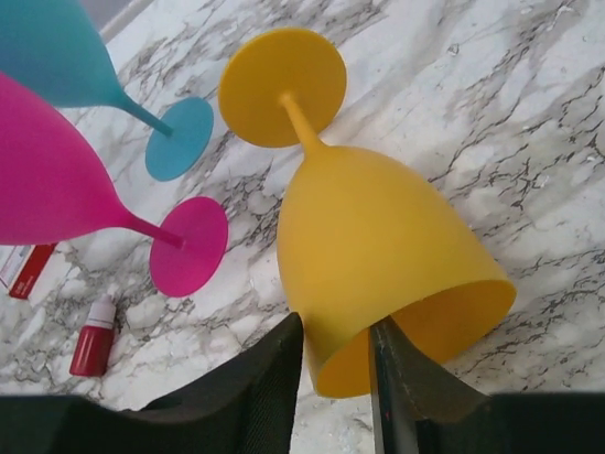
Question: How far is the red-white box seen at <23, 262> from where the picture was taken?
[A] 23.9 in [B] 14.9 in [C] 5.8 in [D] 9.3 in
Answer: [B]

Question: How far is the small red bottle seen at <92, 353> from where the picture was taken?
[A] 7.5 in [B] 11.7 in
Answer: [B]

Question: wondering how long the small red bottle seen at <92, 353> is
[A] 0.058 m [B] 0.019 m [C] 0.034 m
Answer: [A]

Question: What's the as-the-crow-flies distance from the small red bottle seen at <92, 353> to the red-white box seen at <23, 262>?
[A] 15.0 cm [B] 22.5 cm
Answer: [A]

